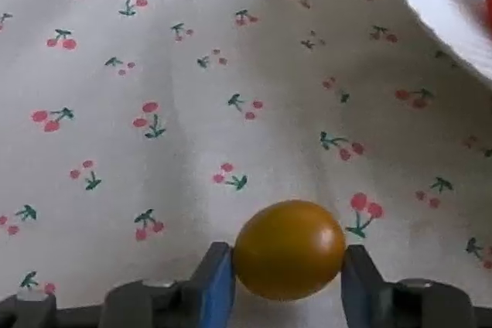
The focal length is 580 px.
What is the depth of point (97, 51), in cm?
24.6
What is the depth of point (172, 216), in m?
0.190
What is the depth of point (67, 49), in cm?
24.5
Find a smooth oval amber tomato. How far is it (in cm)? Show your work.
Position in the image: (288, 250)
Opposite edges: (289, 200), (289, 302)
Apparent span = 302 - 200 = 102 px
Actual span ≈ 2.7 cm
Distance = focal length · actual span / apparent span = 580 · 2.7 / 102 = 15.4 cm
